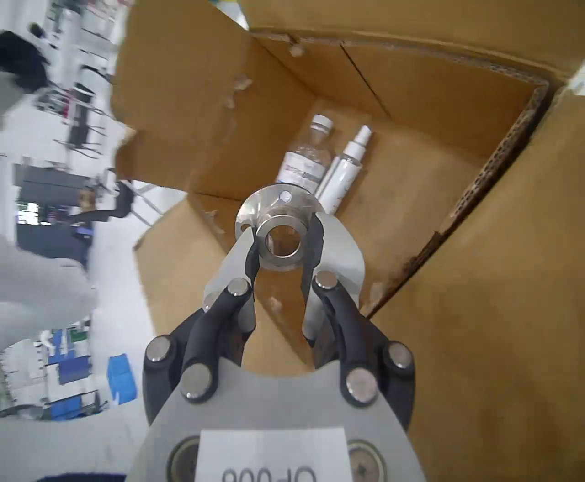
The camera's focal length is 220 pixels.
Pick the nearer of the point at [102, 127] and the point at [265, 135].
point at [265, 135]

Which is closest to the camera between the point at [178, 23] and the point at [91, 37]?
point at [178, 23]

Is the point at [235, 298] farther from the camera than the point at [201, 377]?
yes

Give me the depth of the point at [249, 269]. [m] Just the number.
0.101

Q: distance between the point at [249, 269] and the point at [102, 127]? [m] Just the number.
5.028

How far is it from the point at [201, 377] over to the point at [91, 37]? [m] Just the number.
4.844

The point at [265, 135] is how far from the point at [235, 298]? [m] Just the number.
0.329

